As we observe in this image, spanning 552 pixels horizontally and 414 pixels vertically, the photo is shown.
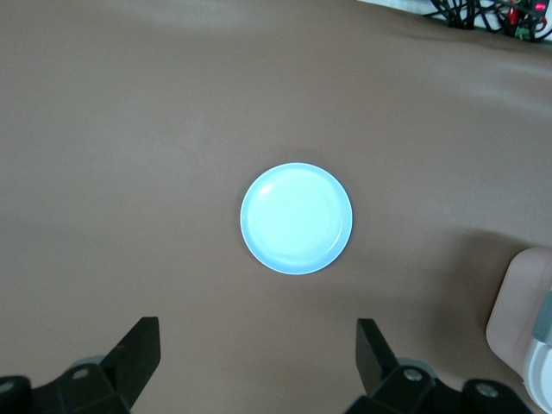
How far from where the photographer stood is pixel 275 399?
1.903 ft

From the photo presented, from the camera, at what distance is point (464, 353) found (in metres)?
0.571

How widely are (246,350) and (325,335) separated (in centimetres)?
14.0

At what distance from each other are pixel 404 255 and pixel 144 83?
540mm

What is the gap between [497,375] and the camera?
57.1cm

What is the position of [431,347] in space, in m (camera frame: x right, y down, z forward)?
(0.264, 0.235, 0.572)

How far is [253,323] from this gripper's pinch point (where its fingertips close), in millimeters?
437

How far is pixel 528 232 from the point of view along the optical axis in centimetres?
56.6

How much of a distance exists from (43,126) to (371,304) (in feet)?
2.138

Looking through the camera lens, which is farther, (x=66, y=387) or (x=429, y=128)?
(x=429, y=128)

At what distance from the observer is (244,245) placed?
0.578 m

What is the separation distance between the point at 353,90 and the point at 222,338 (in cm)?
48.4

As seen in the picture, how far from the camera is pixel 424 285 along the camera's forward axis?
57.1 cm

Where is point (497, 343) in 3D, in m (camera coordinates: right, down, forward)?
(0.348, 0.212, 0.527)

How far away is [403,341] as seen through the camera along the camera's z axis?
0.573m

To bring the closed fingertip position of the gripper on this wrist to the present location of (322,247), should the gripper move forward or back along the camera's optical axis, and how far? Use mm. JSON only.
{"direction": "forward", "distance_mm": 404}

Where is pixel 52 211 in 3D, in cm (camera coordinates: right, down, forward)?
(-39.9, 0.2, 58.4)

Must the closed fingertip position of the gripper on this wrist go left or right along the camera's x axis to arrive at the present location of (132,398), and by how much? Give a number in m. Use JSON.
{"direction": "left", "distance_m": 0.045}

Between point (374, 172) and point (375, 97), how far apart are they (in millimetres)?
128

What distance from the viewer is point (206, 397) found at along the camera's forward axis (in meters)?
0.583

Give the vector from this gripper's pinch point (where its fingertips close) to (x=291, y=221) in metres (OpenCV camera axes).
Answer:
(0.033, -0.044, 0.406)

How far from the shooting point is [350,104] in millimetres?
570

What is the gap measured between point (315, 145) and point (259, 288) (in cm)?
26.4

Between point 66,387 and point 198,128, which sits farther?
point 198,128

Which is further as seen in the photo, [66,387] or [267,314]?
[267,314]
